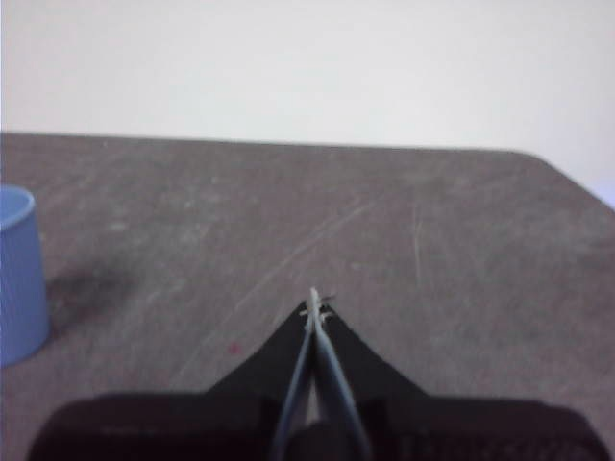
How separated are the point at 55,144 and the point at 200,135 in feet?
0.744

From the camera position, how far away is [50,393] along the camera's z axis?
281 millimetres

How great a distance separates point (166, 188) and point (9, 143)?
0.330m

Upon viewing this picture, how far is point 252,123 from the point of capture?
74.3cm

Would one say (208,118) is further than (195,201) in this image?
Yes

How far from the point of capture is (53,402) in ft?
0.899

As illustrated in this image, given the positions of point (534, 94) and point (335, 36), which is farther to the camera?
point (534, 94)

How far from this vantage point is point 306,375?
94 mm

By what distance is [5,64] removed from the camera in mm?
688

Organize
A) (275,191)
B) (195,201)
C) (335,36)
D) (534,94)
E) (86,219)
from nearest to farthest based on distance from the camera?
1. (86,219)
2. (195,201)
3. (275,191)
4. (335,36)
5. (534,94)

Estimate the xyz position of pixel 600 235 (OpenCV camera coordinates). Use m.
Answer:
(0.331, 0.008, 0.506)

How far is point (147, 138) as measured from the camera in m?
0.755

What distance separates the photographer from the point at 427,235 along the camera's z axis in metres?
0.484

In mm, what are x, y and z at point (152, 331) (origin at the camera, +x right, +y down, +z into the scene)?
(-125, 79, 334)

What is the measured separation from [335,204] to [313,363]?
445 mm

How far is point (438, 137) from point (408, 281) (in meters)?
0.432

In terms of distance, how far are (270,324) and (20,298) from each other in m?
0.172

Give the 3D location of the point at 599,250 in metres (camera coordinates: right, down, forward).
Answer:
(0.310, 0.023, 0.475)

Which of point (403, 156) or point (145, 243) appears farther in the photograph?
point (403, 156)

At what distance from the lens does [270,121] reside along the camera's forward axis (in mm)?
742

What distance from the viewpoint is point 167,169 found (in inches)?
24.76

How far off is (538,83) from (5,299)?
0.771 metres

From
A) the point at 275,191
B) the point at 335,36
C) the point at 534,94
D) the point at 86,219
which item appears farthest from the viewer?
the point at 534,94
